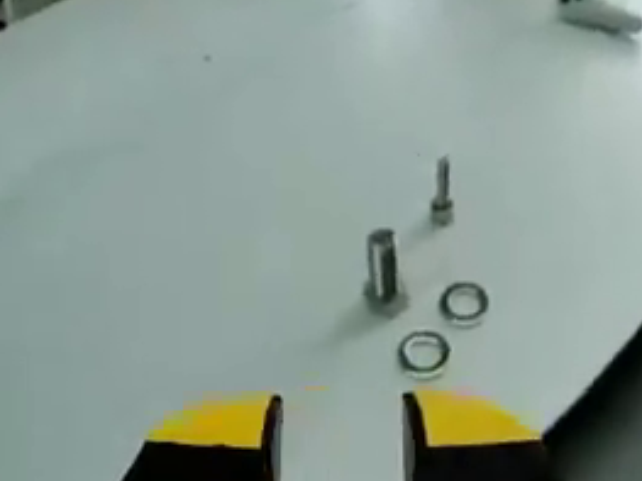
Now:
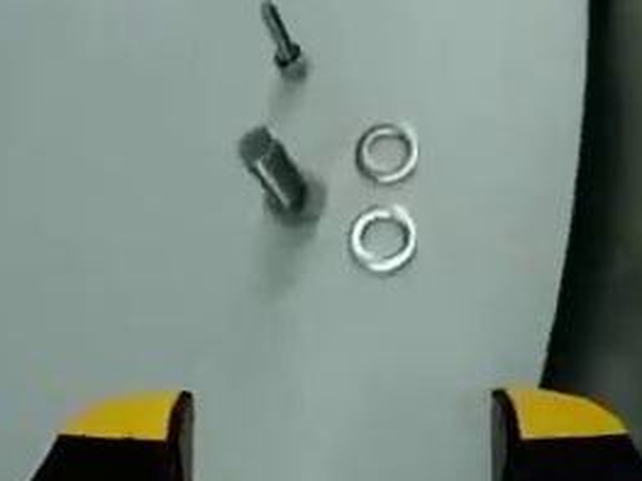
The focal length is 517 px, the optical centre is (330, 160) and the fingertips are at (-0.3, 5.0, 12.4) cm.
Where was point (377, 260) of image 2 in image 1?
[414, 366]
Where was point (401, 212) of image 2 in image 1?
[449, 345]
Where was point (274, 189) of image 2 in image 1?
[376, 277]
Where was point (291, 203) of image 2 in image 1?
[382, 295]
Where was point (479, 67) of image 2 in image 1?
[566, 283]
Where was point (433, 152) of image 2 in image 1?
[497, 320]
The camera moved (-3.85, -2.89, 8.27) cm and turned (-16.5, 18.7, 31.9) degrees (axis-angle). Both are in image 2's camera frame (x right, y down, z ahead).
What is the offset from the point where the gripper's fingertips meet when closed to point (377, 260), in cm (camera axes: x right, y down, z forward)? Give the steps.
Match in image 1: (414, 366)
Lens distortion: too large to triangulate
Depth by eye ~ 26.4 cm
Right of the camera = (x - centre x) * depth / focal length = (377 - 330) * 26.4 / 517 = 2.4 cm
Down from the camera = (y - centre y) * depth / focal length = (260 - 160) * 26.4 / 517 = 5.1 cm
From the fingertips = (right, down, depth) - fingertips = (2.4, 5.1, 26.4) - (-0.3, 5.0, 12.4) = (2.7, 0.1, 14.0) cm
Between the fingers? no
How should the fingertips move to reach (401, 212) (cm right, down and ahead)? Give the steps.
Match in image 1: (449, 345)
Lens distortion: too large to triangulate
Depth by eye ~ 27.3 cm
Right of the camera = (x - centre x) * depth / focal length = (401 - 330) * 27.3 / 517 = 3.7 cm
Down from the camera = (y - centre y) * depth / focal length = (212 - 160) * 27.3 / 517 = 2.7 cm
From the fingertips = (right, down, depth) - fingertips = (3.7, 2.7, 27.3) - (-0.3, 5.0, 12.4) = (4.0, -2.3, 14.9) cm
Between the fingers? no
